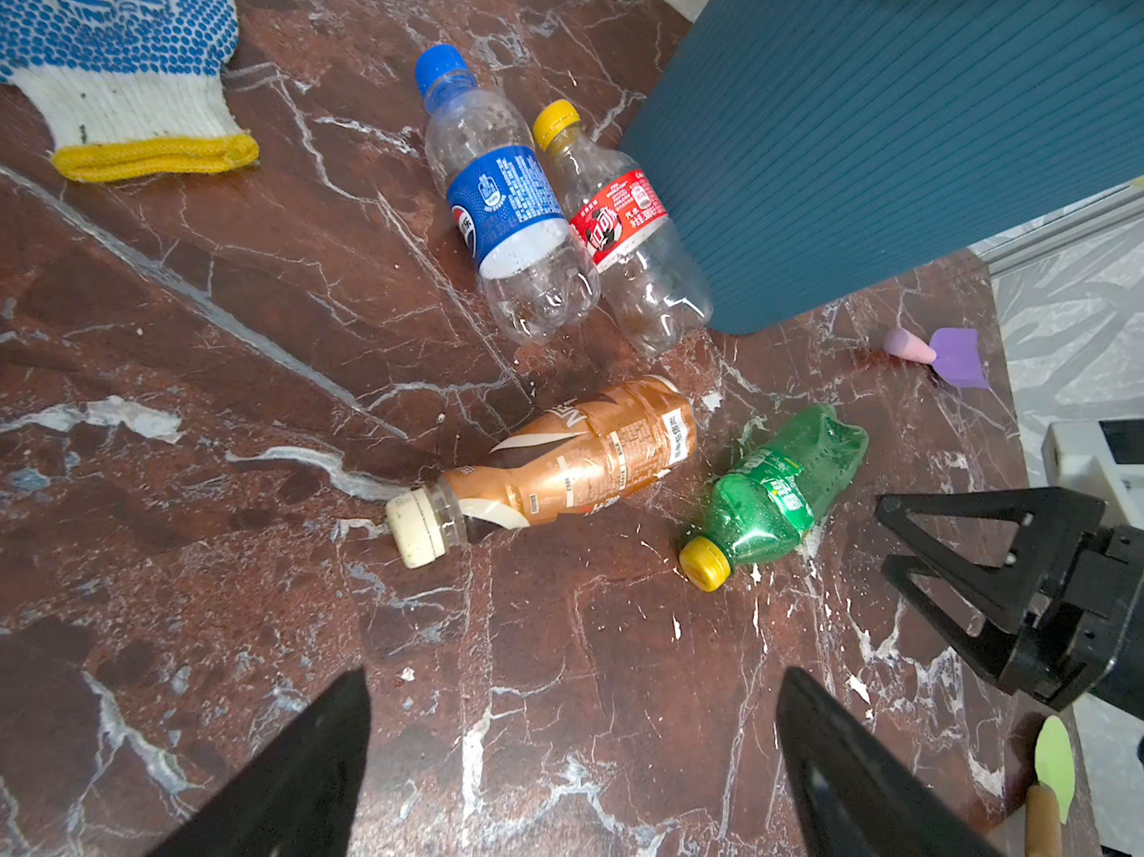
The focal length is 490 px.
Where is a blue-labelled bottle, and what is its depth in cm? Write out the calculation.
Location: (539, 282)
Opposite edges: (428, 49), (560, 326)
Span in pixels = √((560 − 428)² + (326 − 49)²) = 307 px
Actual span ≈ 16.0 cm
Distance from the camera = focal length × actual span / span in pixels = 490 × 16.0 / 307 = 25.5 cm
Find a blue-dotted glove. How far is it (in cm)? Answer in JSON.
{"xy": [116, 60], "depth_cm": 21.9}
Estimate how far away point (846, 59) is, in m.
0.218
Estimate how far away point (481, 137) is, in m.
0.255
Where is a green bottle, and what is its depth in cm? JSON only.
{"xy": [788, 480], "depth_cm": 31.4}
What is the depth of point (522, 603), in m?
0.265
